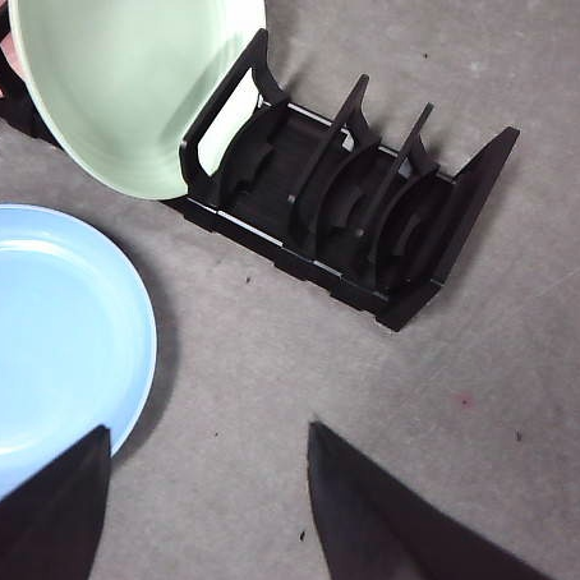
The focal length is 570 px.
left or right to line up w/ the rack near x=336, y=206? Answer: right
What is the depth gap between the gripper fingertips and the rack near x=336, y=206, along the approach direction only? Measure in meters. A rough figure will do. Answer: 0.29 m
